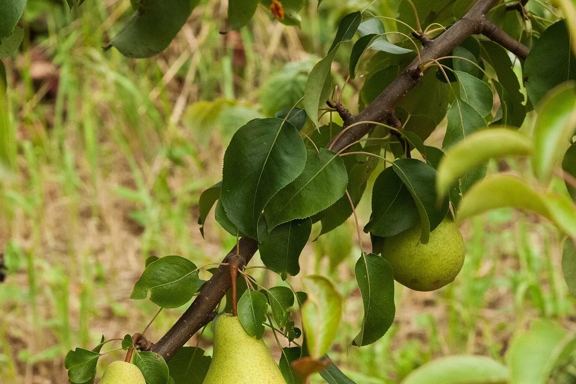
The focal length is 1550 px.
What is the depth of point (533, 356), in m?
0.788
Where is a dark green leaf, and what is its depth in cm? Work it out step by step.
Pixel: (258, 168)
Edge pixels: (233, 222), (281, 120)
Apparent size = sqrt((281 - 233)**2 + (222 - 120)**2) = 113 px
Actual size ~ 8.0 cm
Distance = focal length * actual size / apparent size = 1550 * 8.0 / 113 = 109.7 cm
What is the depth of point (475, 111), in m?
1.106
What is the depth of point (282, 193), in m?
1.090
